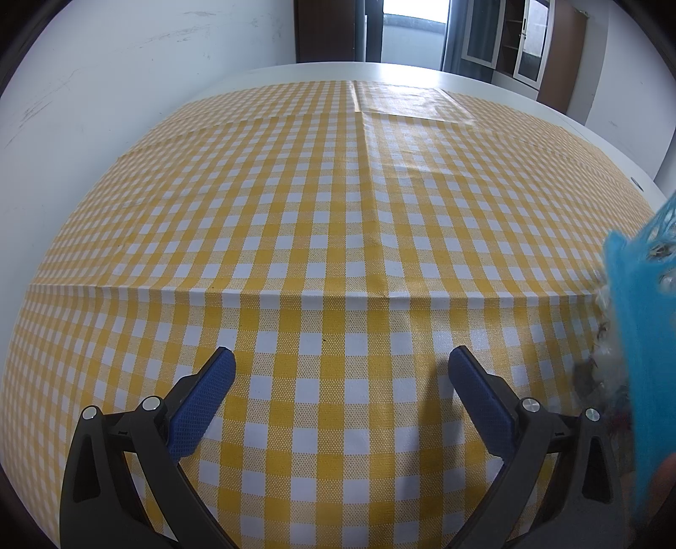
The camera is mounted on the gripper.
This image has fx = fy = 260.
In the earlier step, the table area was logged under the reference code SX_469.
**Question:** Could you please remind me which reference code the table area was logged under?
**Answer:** The table area was logged under the reference code SX_469.

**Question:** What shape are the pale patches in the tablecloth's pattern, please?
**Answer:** Roughly square

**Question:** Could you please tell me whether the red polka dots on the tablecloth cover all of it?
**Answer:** The tablecloth actually has a yellow and white checked pattern rather than red polka dots.

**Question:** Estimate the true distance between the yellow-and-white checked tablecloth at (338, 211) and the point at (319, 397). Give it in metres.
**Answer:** 0.121 metres

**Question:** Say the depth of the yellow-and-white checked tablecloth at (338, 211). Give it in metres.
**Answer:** 0.176 metres

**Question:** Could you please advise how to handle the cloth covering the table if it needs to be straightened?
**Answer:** Pull its edges gently and evenly.

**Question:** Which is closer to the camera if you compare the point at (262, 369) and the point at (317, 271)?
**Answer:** the point at (262, 369)

